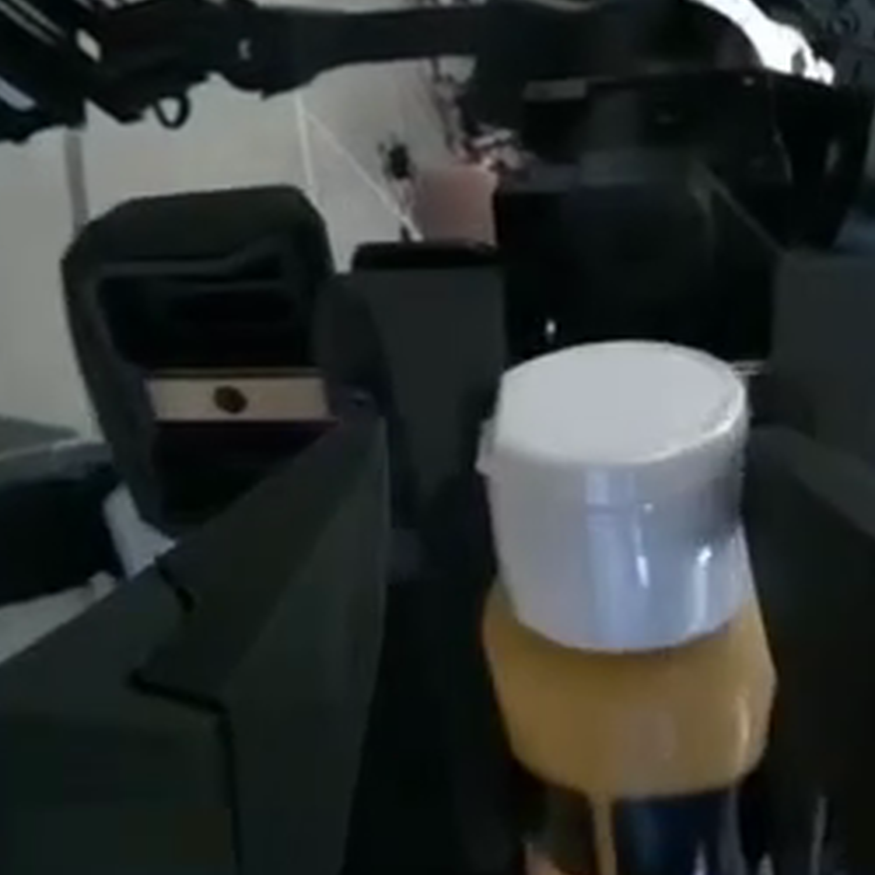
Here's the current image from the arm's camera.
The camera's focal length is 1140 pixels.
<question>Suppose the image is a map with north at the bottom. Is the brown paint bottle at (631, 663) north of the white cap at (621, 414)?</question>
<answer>yes</answer>
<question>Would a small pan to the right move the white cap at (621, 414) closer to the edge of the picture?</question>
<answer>no</answer>
